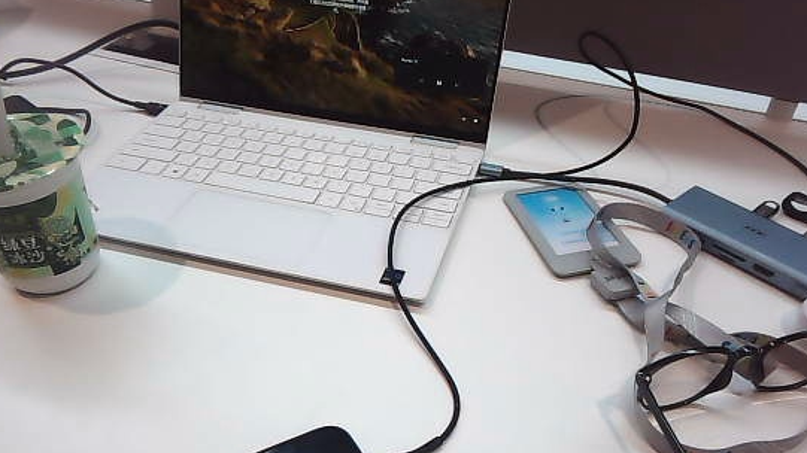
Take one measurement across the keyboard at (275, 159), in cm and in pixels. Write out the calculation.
Actual size ≈ 27.5 cm
Edge pixels: (134, 138), (442, 184)
Apparent size = √((442 - 134)² + (184 - 138)²) = 311 px
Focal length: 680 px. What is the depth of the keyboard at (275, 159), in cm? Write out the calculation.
Depth = focal length × actual size / apparent size = 680 × 27.5 / 311 = 60.1 cm
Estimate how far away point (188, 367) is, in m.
0.413
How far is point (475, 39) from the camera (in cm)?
56.9
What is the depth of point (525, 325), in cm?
44.4
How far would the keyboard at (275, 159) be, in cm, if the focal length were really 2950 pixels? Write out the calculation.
Depth = focal length × actual size / apparent size = 2950 × 27.5 / 311 = 260.9 cm
